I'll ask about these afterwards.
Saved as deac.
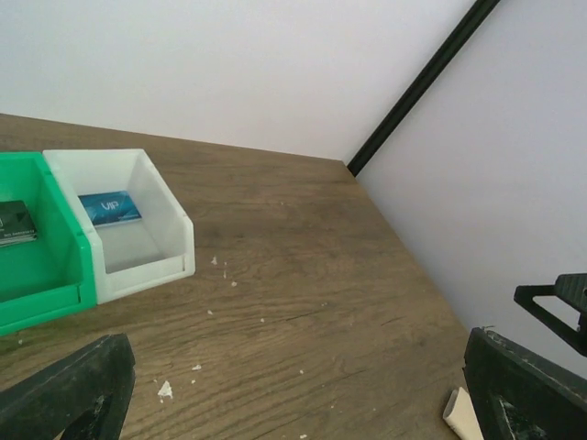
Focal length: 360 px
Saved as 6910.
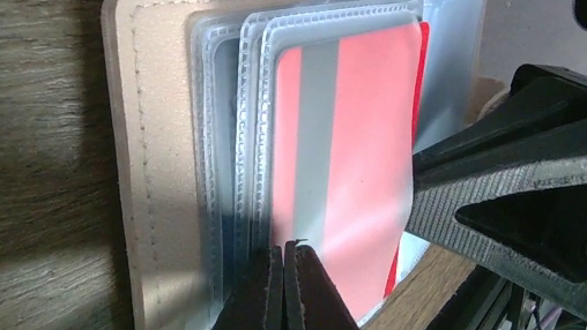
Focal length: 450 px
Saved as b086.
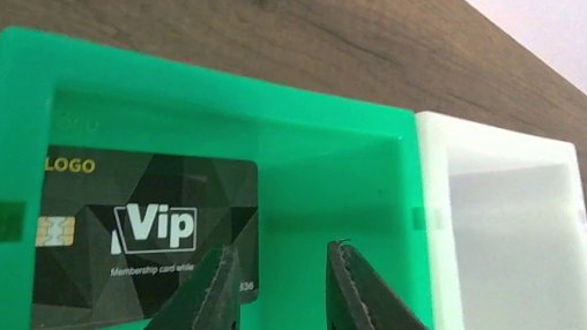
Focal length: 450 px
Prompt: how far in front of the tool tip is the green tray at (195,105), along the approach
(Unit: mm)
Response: 24 mm

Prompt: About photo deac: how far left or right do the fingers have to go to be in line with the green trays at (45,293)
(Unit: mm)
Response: left by 237 mm

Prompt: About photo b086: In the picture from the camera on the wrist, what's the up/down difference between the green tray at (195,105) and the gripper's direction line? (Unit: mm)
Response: up by 28 mm

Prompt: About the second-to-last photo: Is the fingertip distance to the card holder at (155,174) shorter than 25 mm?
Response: no

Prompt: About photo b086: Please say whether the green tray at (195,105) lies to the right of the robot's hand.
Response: no

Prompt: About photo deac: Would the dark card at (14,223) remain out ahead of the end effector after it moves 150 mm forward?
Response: yes

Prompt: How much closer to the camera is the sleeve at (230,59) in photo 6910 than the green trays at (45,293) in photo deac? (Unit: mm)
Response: 253 mm

